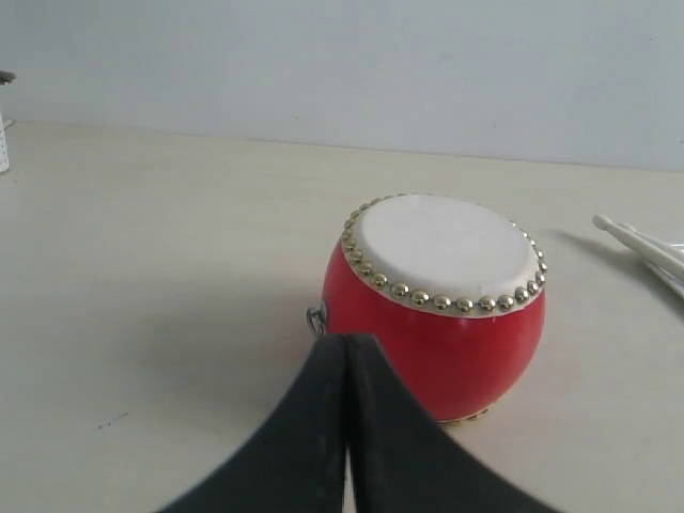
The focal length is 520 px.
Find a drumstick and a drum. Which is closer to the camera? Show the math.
Drumstick: at (649, 251), depth ≈ 49.3 cm
Drum: at (431, 273), depth ≈ 28.4 cm
Depths: 28.4 < 49.3
Closer to the camera: drum
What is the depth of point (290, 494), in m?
0.061
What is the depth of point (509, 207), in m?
0.583
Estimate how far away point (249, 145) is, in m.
0.659
